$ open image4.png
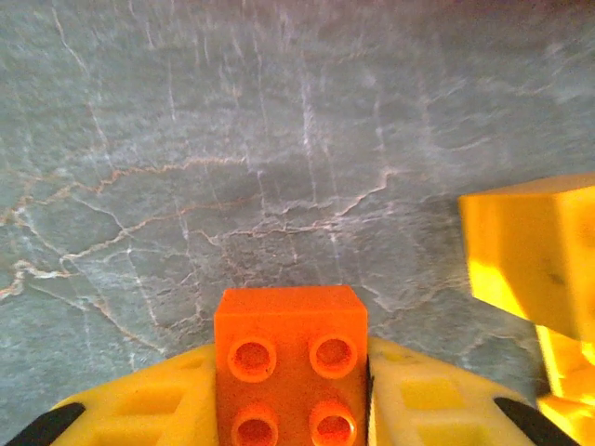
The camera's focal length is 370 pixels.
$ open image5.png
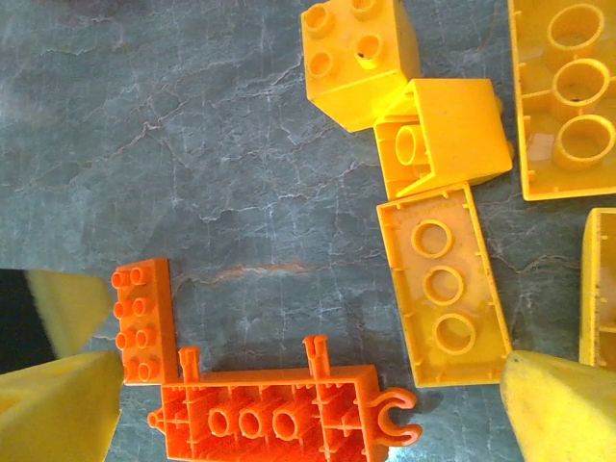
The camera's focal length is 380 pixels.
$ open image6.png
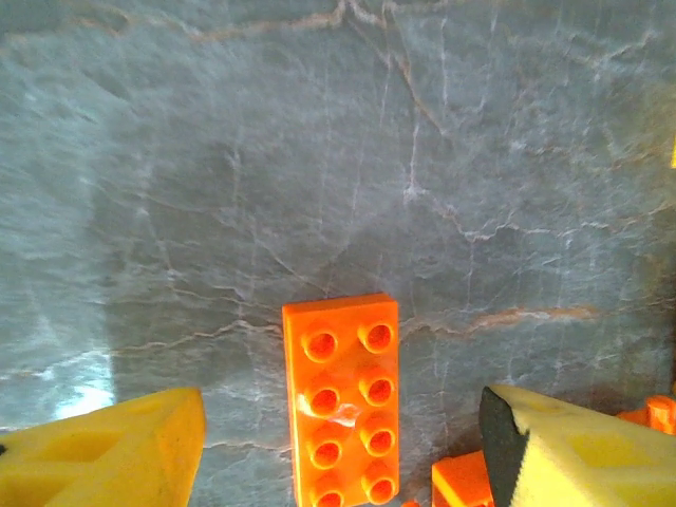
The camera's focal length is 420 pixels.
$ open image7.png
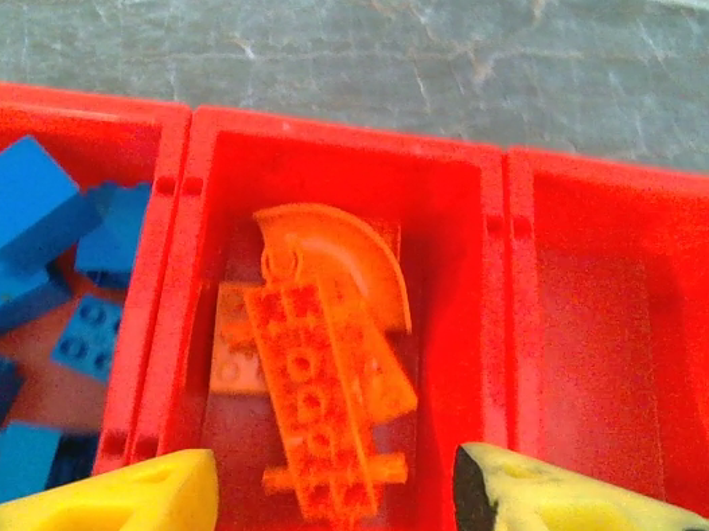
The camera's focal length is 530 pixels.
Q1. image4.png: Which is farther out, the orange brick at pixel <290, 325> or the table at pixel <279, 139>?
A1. the table

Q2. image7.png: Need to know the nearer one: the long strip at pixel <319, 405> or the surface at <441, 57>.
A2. the long strip at pixel <319, 405>

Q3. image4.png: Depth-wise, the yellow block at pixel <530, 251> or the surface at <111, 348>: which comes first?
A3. the yellow block at pixel <530, 251>

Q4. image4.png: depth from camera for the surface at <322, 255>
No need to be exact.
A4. approx. 0.11 m

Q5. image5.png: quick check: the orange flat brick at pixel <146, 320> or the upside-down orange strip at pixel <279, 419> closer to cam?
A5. the upside-down orange strip

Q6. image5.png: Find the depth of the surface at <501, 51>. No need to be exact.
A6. approx. 0.13 m

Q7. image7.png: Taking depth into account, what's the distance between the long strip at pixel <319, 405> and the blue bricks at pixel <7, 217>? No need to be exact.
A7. approx. 0.14 m

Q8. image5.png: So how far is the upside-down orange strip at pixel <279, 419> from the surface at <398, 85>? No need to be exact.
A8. approx. 0.13 m

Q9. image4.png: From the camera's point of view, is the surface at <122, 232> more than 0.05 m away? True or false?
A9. true

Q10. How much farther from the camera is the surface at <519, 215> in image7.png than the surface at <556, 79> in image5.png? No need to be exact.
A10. 0.10 m

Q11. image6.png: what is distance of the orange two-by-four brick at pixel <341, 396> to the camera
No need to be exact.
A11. approx. 0.12 m

